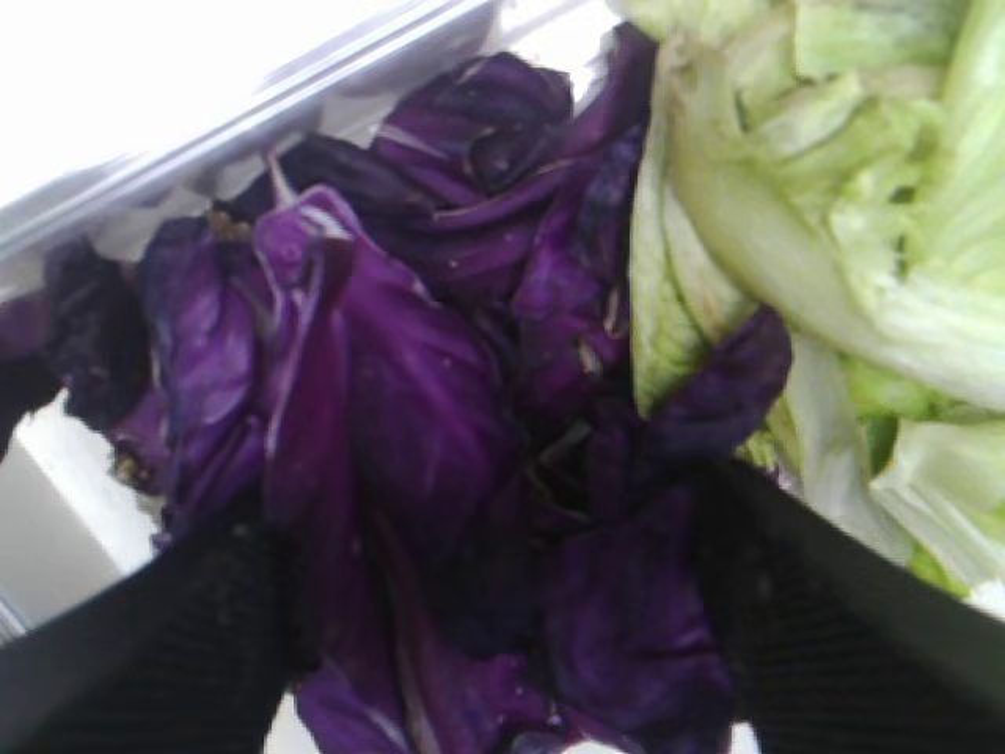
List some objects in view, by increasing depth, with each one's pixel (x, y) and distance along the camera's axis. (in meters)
1. green lettuce: [837, 167]; 0.101 m
2. clear plastic container: [129, 118]; 0.130 m

